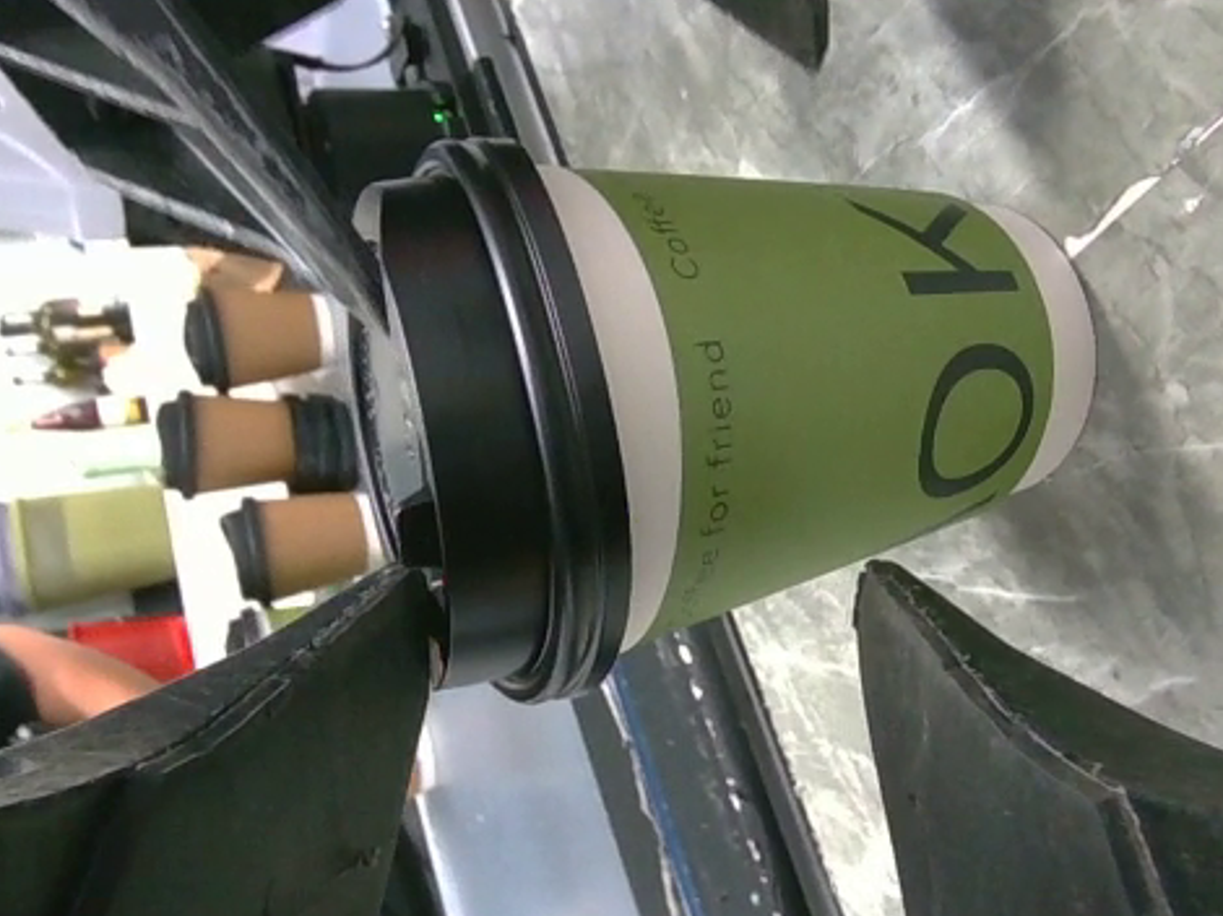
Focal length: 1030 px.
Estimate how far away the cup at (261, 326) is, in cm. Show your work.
True size ≈ 7.2 cm
Edge pixels: (261, 292), (261, 381)
Size in the image = 381 - 292 = 89 px
Depth = focal length · true size / size in the image = 1030 · 7.2 / 89 = 83.3 cm
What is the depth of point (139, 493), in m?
2.356
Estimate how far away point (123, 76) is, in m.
0.149
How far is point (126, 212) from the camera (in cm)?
38.4
